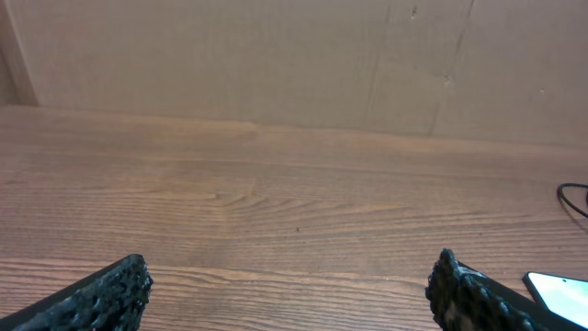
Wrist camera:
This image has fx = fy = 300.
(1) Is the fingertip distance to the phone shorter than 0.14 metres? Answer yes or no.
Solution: no
